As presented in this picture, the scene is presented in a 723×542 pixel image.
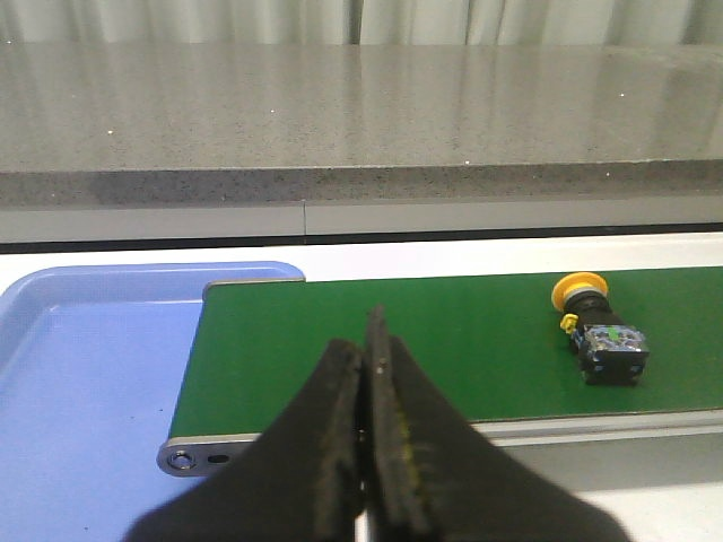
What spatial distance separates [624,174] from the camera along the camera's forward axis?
0.586 m

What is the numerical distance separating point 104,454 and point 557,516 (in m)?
0.388

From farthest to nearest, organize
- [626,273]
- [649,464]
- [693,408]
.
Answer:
[626,273] > [649,464] > [693,408]

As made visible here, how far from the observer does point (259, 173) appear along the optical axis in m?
0.570

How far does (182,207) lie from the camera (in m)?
0.587

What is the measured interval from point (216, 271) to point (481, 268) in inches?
10.57

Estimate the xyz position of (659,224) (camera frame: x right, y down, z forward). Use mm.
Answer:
(338, -25, 636)

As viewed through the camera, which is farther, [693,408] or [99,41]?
[99,41]

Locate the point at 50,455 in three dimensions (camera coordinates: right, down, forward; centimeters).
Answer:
(-21.0, 14.1, 37.6)

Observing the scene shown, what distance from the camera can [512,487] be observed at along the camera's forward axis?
6.6cm

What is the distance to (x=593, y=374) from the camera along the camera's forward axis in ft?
1.128

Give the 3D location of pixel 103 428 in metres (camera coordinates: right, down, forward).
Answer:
(-0.184, 0.129, 0.396)

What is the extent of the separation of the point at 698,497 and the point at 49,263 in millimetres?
599

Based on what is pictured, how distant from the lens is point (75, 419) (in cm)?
40.3

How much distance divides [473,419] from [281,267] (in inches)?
10.28

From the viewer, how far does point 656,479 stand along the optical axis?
1.206ft

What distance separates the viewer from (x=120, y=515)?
0.340 metres

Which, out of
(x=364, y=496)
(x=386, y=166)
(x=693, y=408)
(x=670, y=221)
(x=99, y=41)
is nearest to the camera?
(x=364, y=496)

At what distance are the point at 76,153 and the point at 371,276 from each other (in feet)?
1.117

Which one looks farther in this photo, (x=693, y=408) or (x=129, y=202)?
(x=129, y=202)

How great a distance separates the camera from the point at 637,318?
401 mm

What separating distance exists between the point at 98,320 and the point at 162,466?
23.2 centimetres
